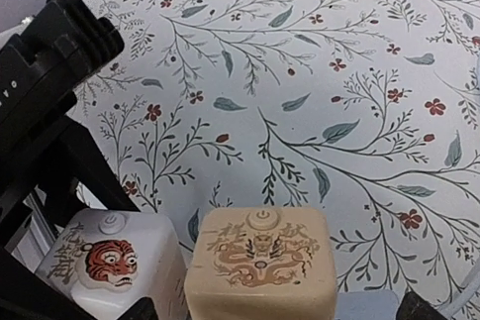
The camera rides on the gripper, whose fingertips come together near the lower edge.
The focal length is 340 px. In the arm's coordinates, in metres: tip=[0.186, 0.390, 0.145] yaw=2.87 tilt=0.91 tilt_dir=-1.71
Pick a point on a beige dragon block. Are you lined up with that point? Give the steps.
Beige dragon block: pixel (261, 289)
Spot straight below the gripper: (283, 314)
Error right in the image: about -0.007 m
Error up in the image: about 0.010 m
Image right, in the arm's axes = (cos(yaw), sin(yaw)) = (cos(2.87), sin(2.87)) = (-0.963, 0.268)
Image up, in the arm's axes = (-sin(yaw), cos(yaw)) = (-0.268, -0.963)
Move = error right * image right + error up * image up = -0.007 * (-0.963, 0.268) + 0.010 * (-0.268, -0.963) = (0.004, -0.012) m
Goal = tip + move = (0.186, 0.390) + (0.004, -0.012) = (0.190, 0.378) m
Length of the move = sqrt(0.004^2 + (-0.012)^2) = 0.013 m
Lined up (within 0.02 m)? 0.013 < 0.02, so yes
